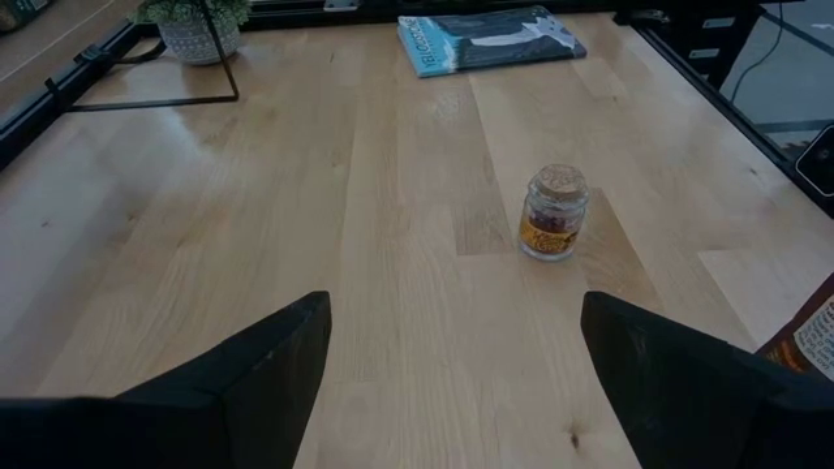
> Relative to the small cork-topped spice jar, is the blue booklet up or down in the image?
Up.
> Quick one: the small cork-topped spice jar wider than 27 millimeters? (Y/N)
Y.
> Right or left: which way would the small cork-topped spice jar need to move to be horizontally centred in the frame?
Left.
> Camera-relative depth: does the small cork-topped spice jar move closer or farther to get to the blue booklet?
Farther.
